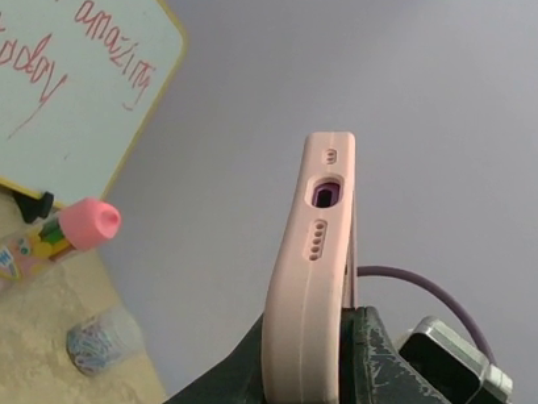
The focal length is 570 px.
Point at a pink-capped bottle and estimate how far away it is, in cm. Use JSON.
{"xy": [21, 255], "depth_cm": 48.1}
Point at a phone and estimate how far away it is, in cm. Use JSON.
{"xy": [311, 290], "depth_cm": 9.5}
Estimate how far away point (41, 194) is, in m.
0.629
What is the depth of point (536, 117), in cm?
80.3
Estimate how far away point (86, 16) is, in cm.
58.5
